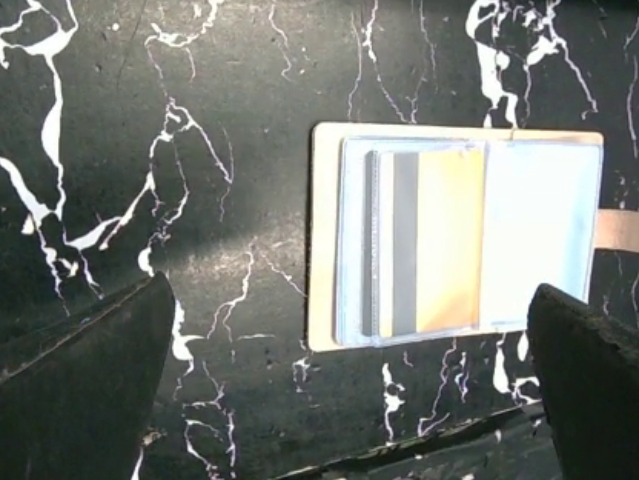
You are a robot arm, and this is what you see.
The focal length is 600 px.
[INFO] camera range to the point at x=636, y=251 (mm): 307
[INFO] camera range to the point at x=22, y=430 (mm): 87
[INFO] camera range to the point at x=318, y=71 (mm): 258
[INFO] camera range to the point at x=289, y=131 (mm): 259
